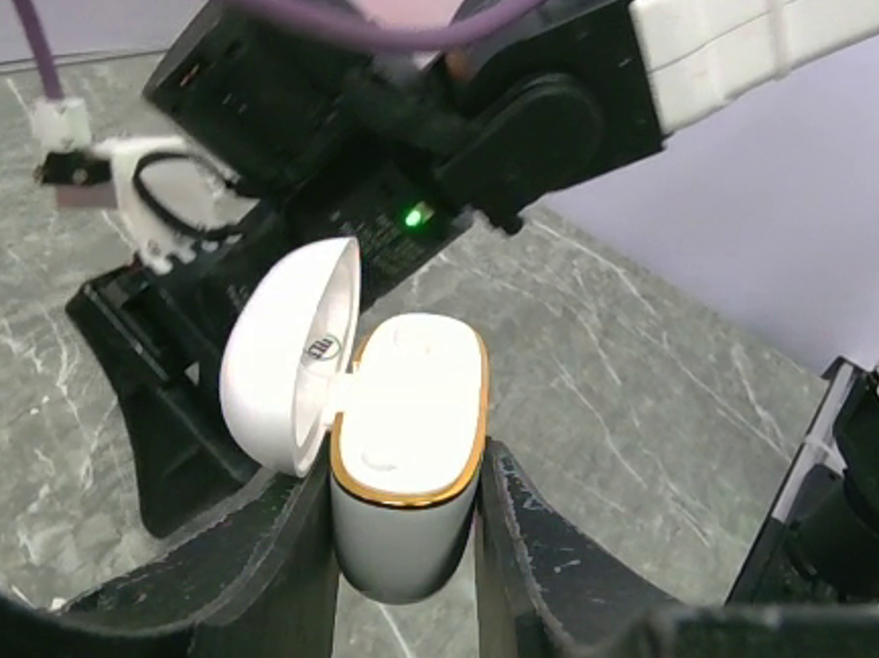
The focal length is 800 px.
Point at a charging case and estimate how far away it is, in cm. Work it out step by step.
Location: (400, 407)
Opposite edges: (266, 277), (468, 526)
Size in pixels = √((468 − 266)² + (526 − 277)²) = 321 px
Real size ≈ 5.0 cm
Depth = focal length × real size ÷ size in pixels = 800 × 5.0 ÷ 321 = 12.5 cm
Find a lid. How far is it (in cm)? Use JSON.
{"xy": [289, 350], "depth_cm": 11.4}
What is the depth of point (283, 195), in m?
0.292
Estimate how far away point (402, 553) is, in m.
0.117
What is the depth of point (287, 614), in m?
0.089
